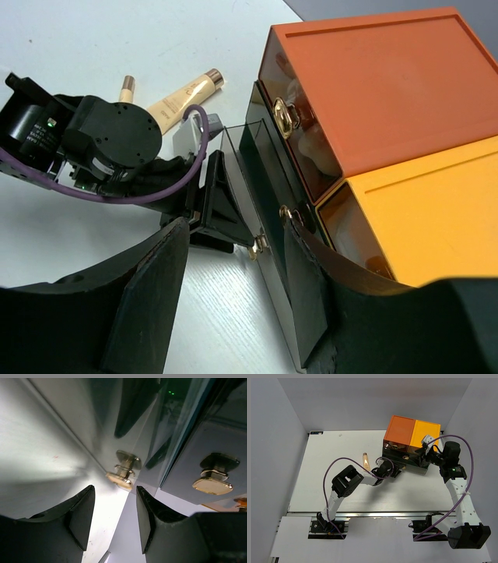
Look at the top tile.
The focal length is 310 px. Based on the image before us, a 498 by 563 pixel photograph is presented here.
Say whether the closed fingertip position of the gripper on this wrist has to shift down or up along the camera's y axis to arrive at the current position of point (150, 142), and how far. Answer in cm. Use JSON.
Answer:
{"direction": "up", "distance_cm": 5.9}

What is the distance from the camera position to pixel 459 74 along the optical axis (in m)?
0.305

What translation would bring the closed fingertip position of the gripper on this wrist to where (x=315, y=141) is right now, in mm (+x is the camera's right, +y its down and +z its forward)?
(64, -61, 118)

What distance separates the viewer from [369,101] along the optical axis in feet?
0.890

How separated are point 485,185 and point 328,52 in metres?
0.181

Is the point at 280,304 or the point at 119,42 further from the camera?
the point at 119,42

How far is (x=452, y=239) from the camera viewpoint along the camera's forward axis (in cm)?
23.1

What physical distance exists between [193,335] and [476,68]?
1.443ft

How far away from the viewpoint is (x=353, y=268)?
0.087m

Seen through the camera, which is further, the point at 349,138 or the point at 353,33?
the point at 353,33

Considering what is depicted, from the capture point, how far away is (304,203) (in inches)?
12.51

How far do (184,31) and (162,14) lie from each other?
0.192 feet

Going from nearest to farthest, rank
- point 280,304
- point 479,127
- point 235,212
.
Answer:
point 479,127 → point 235,212 → point 280,304

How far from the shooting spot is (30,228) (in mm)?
395

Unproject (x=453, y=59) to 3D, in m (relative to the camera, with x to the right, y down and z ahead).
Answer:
(0.212, -0.137, 0.312)

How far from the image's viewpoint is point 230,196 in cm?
36.3

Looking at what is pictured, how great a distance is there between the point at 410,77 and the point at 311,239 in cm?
25.5

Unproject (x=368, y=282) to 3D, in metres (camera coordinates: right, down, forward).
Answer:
(0.029, 0.022, 0.075)

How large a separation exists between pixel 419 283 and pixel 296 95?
0.183 m

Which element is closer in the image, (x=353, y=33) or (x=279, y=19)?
(x=353, y=33)

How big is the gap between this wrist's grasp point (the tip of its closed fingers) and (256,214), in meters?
0.309

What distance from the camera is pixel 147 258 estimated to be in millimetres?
93

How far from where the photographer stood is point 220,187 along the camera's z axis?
361 millimetres

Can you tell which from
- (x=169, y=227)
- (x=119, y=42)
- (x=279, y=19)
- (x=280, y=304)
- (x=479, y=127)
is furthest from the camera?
(x=279, y=19)

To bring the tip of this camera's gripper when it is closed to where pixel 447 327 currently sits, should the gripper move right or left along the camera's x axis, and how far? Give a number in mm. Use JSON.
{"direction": "right", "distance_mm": 29}

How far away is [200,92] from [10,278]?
0.368 m

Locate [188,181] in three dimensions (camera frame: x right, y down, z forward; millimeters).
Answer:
(-64, -11, 323)
